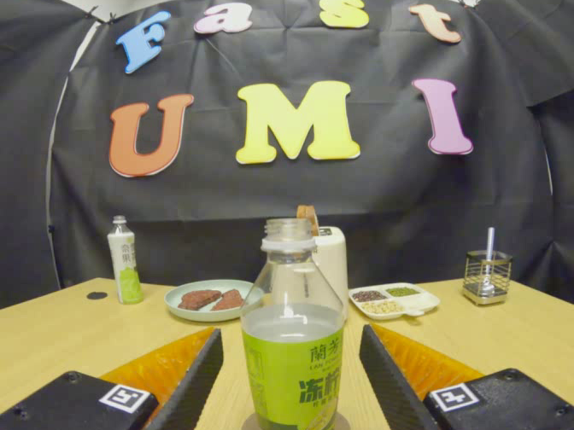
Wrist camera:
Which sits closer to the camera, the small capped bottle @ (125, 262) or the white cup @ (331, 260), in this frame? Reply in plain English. Looking at the small capped bottle @ (125, 262) and the white cup @ (331, 260), the camera sits closer to the white cup.
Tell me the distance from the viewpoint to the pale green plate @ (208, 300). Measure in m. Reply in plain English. The pale green plate @ (208, 300) lies at roughly 0.540 m from the camera.
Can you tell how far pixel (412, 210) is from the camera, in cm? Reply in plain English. Relative to the camera, pixel (412, 210) sits at a depth of 70.8 cm.
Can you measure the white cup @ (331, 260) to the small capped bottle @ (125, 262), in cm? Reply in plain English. The distance from the white cup @ (331, 260) to the small capped bottle @ (125, 262) is 43.4 cm.
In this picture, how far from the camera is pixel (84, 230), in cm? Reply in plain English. The distance from the camera to pixel (84, 230) is 75.8 cm.
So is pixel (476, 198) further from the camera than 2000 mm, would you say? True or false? false
